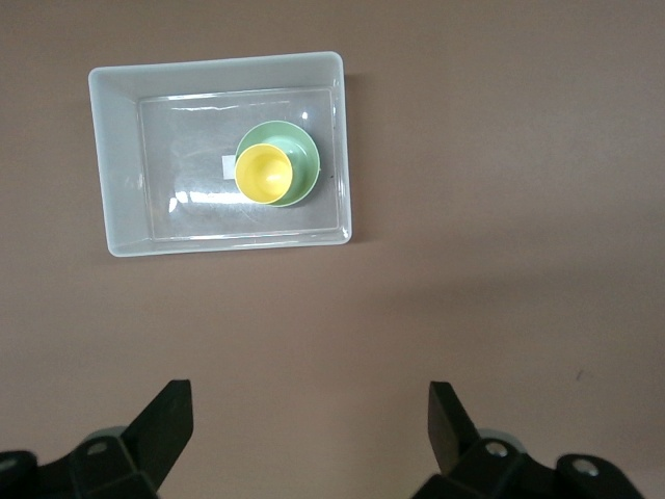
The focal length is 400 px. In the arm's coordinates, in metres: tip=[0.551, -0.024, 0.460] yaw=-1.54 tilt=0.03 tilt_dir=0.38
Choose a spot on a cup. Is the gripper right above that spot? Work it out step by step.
Cup: at (262, 174)
Going straight down, the gripper lands at: (332, 275)
Error right in the image ~ -0.089 m
Error up in the image ~ 0.148 m
Image right, in the arm's axes = (cos(yaw), sin(yaw)) = (cos(-1.54), sin(-1.54)) = (0.031, -1.000)
Image up, in the arm's axes = (-sin(yaw), cos(yaw)) = (1.000, 0.031)
Move = error right * image right + error up * image up = -0.089 * (0.031, -1.000) + 0.148 * (1.000, 0.031) = (0.145, 0.094) m
Goal = tip + move = (0.551, -0.024) + (0.145, 0.094) = (0.696, 0.070) m
Length of the move = sqrt(0.145**2 + 0.094**2) = 0.173 m
Lined up (within 0.02 m)? 0.173 >= 0.02, so no
